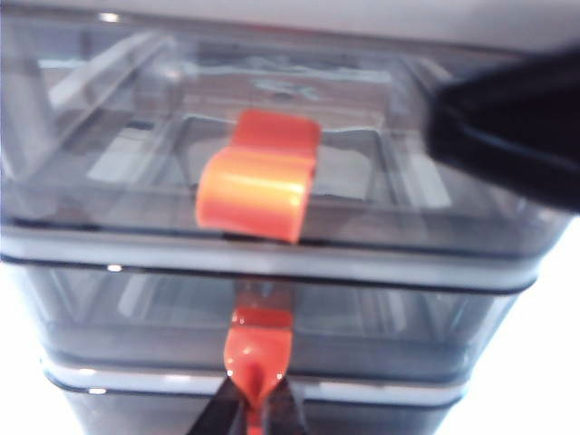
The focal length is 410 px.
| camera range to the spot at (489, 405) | 17.2 cm |
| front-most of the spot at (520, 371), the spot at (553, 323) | The spot at (520, 371) |
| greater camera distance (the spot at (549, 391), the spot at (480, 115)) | The spot at (549, 391) |
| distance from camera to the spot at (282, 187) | 6.6 cm |
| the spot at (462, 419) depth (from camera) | 16.8 cm |
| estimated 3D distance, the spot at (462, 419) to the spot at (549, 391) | 4.5 cm |
